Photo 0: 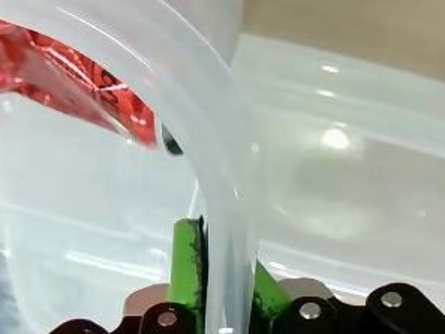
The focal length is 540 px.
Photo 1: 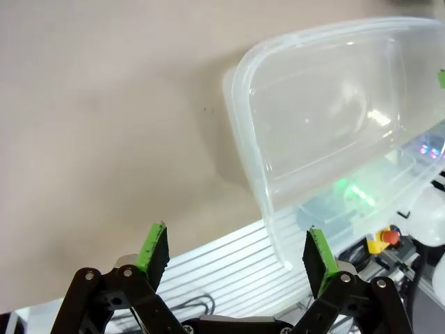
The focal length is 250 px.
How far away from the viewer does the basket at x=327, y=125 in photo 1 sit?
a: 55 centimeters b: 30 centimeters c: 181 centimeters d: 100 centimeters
b
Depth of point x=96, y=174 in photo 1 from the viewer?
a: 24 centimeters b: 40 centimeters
a
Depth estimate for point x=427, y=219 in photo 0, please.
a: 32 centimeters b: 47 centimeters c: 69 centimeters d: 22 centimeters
a
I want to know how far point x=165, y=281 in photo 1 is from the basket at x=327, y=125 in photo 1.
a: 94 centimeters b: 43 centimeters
b
